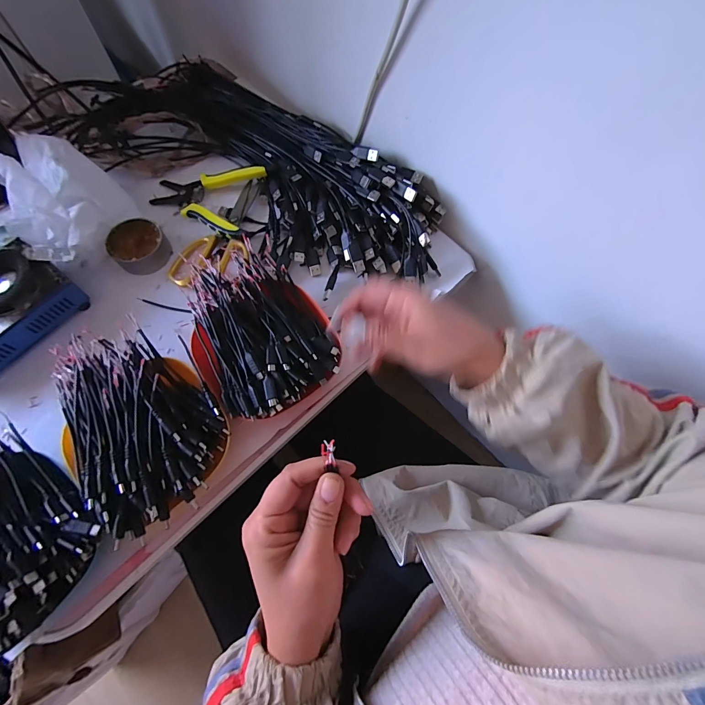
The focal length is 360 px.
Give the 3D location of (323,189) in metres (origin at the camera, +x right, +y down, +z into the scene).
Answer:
(-0.035, -0.201, 0.440)

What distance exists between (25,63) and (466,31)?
0.560m

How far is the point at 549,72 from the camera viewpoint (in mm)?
282

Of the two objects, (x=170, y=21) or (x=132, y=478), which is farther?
(x=170, y=21)

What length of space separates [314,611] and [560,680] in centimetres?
13.5

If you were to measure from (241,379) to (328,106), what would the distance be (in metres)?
0.395

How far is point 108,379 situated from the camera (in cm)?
33.2

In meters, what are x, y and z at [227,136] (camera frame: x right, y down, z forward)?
(-0.173, -0.299, 0.495)

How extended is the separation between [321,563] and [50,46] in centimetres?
73.5

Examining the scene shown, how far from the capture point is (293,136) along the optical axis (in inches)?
18.99

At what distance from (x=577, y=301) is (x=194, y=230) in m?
0.475

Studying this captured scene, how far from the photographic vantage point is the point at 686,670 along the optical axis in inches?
5.14

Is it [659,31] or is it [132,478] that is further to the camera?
[132,478]

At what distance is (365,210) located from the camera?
17.01 inches

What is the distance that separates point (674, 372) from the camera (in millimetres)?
363

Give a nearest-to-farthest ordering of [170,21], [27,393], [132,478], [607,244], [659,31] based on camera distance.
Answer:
[659,31], [132,478], [607,244], [27,393], [170,21]

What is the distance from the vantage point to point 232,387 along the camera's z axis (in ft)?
1.140

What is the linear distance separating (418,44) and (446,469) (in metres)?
0.428

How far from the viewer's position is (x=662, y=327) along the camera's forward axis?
35.3cm

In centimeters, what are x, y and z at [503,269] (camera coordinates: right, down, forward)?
(19.0, -10.5, 44.9)

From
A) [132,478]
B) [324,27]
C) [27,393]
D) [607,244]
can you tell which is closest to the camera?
[132,478]

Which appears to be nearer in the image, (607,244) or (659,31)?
(659,31)

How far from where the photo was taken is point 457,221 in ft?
1.484
